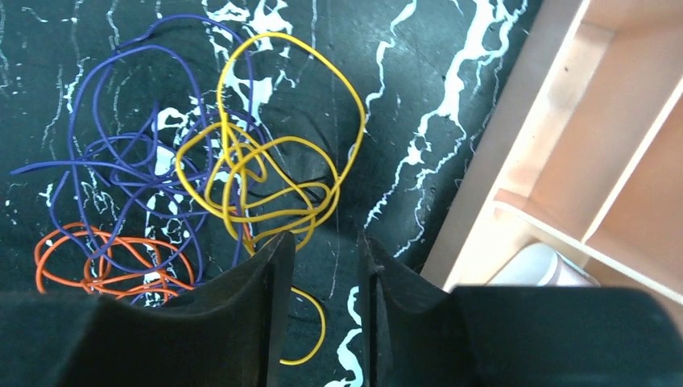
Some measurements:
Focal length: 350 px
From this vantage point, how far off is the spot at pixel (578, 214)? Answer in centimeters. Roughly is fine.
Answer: 13 cm
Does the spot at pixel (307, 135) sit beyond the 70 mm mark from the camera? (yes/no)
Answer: yes
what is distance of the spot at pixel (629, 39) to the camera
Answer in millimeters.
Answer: 133 mm
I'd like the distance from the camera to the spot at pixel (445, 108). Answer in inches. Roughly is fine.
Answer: 7 in
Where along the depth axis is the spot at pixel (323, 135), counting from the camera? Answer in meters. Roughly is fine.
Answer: 0.18 m
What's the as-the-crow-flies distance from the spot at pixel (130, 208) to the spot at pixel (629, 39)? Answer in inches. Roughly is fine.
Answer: 10 in
